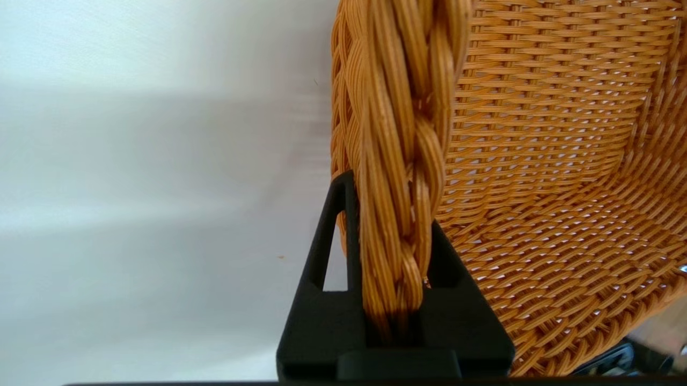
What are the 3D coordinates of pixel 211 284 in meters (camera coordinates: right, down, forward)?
(-0.068, 0.043, 0.172)

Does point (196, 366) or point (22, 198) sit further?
point (196, 366)

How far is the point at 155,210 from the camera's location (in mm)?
150

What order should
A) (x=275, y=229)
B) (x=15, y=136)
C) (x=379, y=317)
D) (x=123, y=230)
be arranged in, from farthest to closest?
(x=275, y=229) > (x=123, y=230) > (x=15, y=136) > (x=379, y=317)

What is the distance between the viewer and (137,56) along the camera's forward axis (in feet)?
0.43

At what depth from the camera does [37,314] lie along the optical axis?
5.50 inches

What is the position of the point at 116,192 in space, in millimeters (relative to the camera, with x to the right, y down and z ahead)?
(-95, -2, 141)

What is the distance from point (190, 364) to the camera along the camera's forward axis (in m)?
0.18

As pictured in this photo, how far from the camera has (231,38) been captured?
5.69 inches

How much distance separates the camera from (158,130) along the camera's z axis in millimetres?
141

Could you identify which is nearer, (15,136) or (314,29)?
(15,136)

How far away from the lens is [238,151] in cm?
15.9

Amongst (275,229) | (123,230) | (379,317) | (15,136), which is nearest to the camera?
(379,317)

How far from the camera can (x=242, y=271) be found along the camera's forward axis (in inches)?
6.99

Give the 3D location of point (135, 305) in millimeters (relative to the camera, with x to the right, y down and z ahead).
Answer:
(-98, 50, 157)

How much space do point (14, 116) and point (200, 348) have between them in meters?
0.13

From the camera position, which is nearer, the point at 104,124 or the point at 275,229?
the point at 104,124

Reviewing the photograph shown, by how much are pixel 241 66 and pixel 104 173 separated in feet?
0.23

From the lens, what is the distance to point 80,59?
0.405 ft

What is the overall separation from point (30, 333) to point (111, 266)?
3.9 cm

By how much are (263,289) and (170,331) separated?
4.8 centimetres

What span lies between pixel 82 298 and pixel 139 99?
88mm

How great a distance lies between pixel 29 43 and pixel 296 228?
0.13 meters
